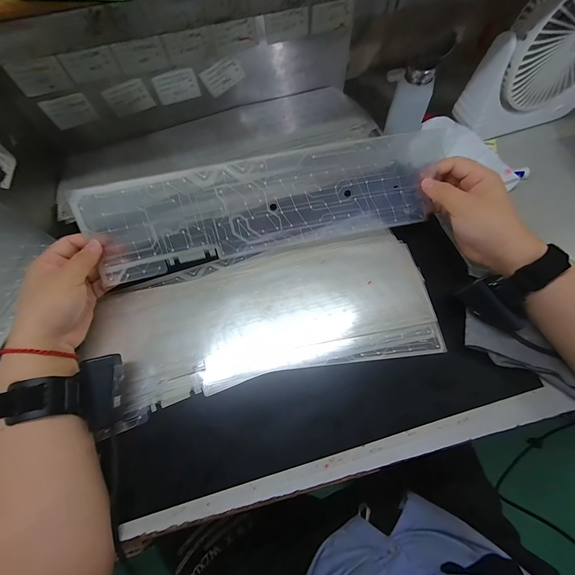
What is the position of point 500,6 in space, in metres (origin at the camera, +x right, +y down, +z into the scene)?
(0.411, -0.543, 0.530)

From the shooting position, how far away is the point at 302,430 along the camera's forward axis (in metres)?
0.29

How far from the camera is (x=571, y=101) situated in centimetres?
43.8

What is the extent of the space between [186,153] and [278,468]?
438mm

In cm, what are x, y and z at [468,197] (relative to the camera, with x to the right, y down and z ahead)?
(19.9, -9.9, 30.2)

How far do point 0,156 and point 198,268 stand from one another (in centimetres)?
24.8

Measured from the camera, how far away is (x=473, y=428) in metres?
0.29

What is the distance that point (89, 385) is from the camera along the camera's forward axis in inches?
10.71

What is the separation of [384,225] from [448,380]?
20.2 cm

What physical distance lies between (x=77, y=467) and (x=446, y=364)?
0.39 m

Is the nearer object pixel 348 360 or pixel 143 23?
pixel 143 23

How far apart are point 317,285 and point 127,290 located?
10.09 inches

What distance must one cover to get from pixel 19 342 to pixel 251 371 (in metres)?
0.23

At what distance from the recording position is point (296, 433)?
0.29m

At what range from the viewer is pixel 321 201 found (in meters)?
0.34

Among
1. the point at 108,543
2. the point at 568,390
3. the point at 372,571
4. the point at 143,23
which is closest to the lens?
the point at 143,23

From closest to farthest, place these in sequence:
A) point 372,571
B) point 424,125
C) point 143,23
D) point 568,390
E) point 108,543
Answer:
point 143,23 < point 108,543 < point 568,390 < point 372,571 < point 424,125

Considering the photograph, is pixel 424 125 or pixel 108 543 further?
pixel 424 125

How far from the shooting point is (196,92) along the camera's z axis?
1.353 ft

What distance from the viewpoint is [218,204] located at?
1.104 feet

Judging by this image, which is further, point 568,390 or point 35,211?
point 35,211

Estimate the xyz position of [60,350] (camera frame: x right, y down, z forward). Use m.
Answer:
(-0.237, 0.065, 0.287)

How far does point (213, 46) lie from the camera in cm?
36.9
